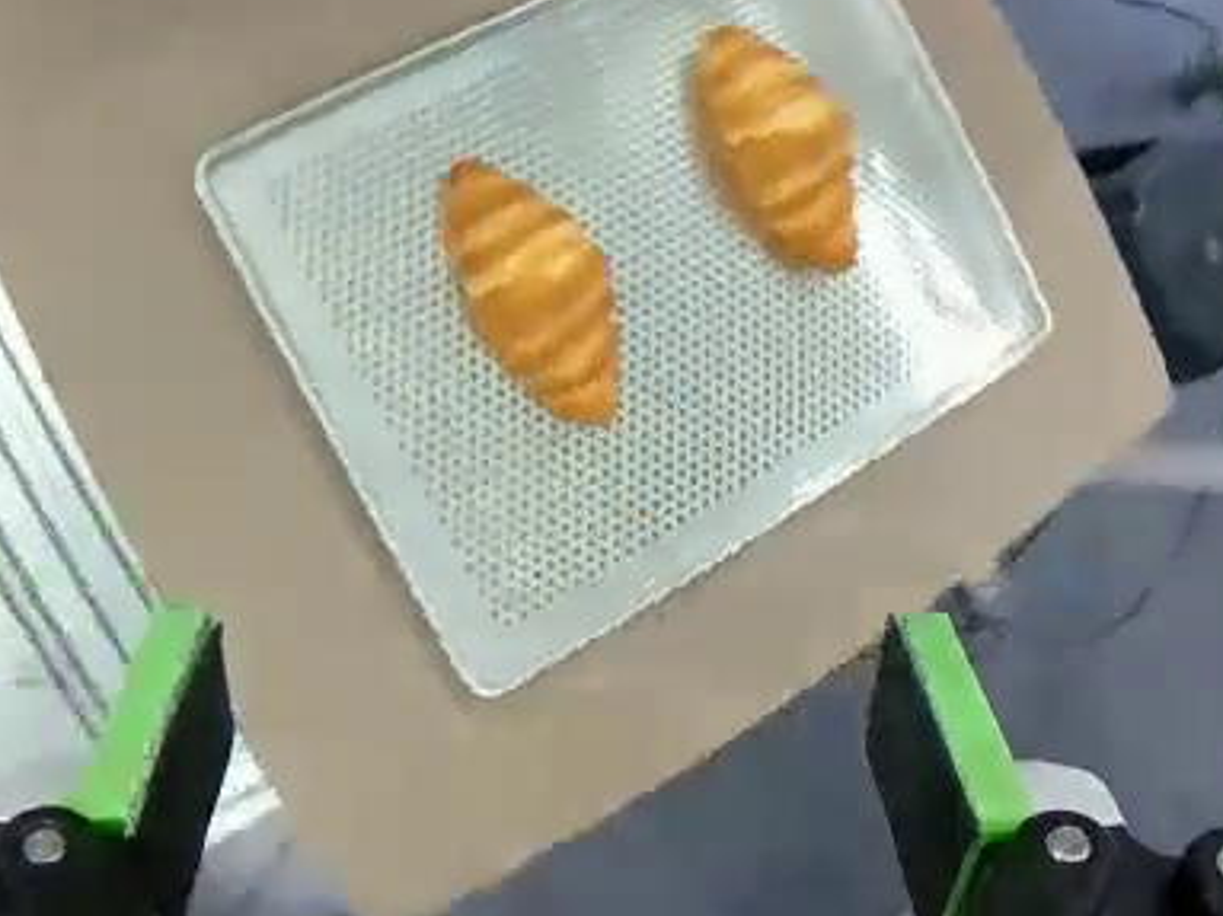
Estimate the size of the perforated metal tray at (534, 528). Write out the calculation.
True size ~ 30.9 cm
Opposite edges: (504, 16), (774, 523)
Size in the image = sqrt((774 - 504)**2 + (523 - 16)**2) = 574 px
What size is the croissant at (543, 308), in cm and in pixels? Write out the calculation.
True size ~ 13.2 cm
Opposite edges: (494, 170), (585, 422)
Size in the image = sqrt((585 - 494)**2 + (422 - 170)**2) = 268 px
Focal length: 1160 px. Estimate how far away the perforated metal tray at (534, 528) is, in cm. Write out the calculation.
Distance from the camera = focal length * true size / size in the image = 1160 * 30.9 / 574 = 62.4 cm
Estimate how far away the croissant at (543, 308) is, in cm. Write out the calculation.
Distance from the camera = focal length * true size / size in the image = 1160 * 13.2 / 268 = 57.1 cm
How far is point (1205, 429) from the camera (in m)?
1.765
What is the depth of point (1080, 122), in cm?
178.3
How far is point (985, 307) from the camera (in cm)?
66.4
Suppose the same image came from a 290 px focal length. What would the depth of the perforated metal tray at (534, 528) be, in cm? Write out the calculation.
Distance from the camera = focal length * true size / size in the image = 290 * 30.9 / 574 = 15.6 cm
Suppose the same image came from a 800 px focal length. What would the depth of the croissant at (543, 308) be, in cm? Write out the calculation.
Distance from the camera = focal length * true size / size in the image = 800 * 13.2 / 268 = 39.4 cm
